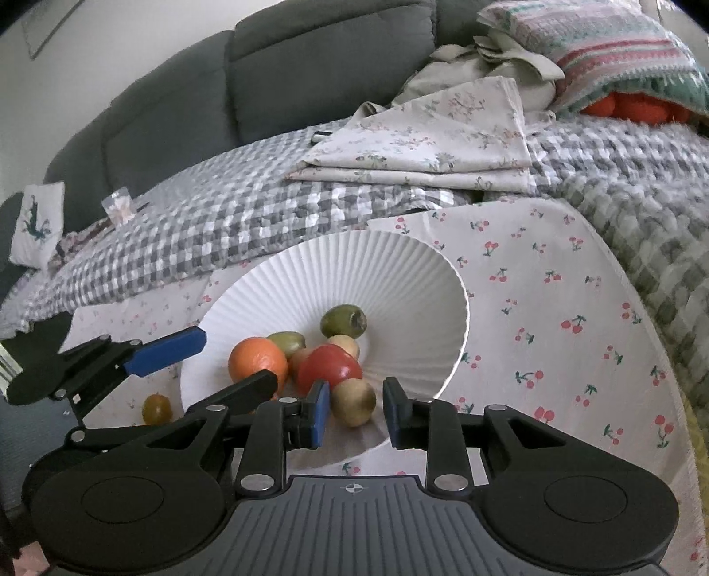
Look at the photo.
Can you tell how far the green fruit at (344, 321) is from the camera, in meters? 0.239 meters
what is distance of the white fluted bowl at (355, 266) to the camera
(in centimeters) 28.6 centimeters
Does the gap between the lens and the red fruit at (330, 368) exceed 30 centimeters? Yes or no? no
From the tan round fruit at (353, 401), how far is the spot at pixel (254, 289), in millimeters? 174 millimeters
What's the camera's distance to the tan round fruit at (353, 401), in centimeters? 16.4 centimeters
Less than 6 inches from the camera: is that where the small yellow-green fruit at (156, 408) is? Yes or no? no
